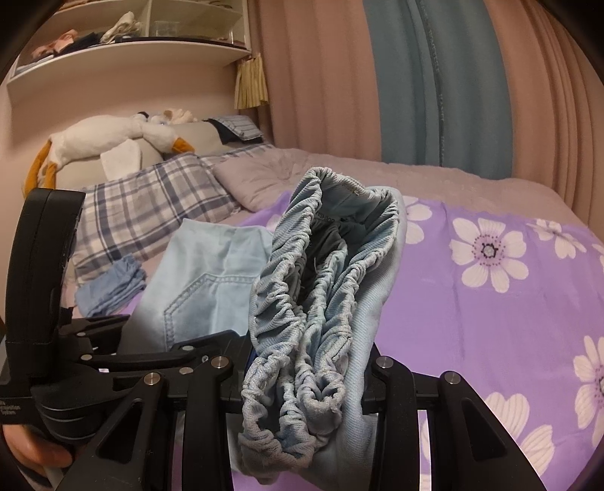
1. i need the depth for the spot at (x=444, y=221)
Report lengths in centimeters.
52.7
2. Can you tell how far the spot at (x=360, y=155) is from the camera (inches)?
52.9
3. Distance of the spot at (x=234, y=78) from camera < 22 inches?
No
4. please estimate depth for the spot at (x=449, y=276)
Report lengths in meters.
0.420
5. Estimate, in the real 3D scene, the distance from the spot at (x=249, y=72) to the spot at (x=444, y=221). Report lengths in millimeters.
1590
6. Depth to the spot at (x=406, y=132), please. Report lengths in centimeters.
110.5
